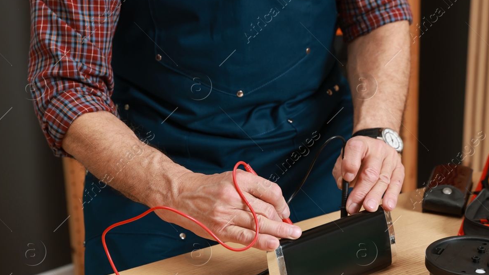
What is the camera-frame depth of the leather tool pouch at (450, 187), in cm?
110.8
